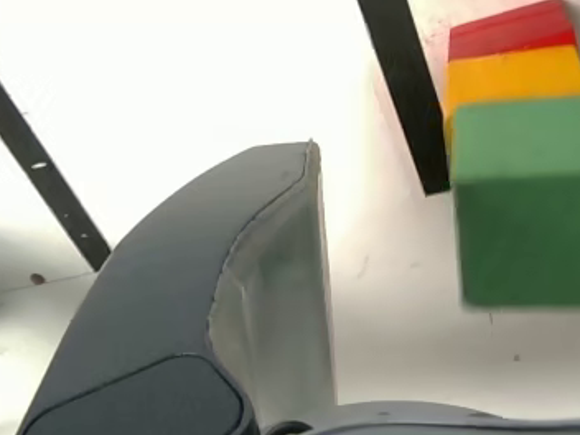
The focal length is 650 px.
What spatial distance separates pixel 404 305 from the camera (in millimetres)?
324

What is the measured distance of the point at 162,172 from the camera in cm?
31.0

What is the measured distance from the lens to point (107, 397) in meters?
0.072

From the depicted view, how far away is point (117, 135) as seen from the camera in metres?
0.304

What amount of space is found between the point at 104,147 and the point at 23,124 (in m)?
0.041

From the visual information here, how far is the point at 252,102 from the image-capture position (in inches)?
10.95

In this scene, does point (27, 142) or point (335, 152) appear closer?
point (335, 152)

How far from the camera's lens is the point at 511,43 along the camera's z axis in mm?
210

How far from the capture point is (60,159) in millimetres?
320

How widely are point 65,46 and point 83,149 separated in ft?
0.168

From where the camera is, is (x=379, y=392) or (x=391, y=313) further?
(x=379, y=392)

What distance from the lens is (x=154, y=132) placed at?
29.8 cm

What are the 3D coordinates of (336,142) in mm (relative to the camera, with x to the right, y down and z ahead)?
(21, -33, 279)

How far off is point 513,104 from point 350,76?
10.7 cm

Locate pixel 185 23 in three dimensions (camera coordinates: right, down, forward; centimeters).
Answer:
(-4.3, -7.9, 26.4)

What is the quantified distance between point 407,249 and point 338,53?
0.330 ft

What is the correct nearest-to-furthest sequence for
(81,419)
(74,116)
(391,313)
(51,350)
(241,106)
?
1. (81,419)
2. (241,106)
3. (74,116)
4. (391,313)
5. (51,350)

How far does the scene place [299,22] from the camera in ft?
0.828

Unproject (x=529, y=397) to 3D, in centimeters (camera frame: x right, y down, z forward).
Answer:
(13.0, 9.7, 34.3)

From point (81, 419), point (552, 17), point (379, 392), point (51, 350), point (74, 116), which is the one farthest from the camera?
point (51, 350)

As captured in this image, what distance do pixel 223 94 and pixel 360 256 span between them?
0.101 metres

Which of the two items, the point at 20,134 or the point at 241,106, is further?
the point at 20,134

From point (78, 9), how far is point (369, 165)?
0.460 feet
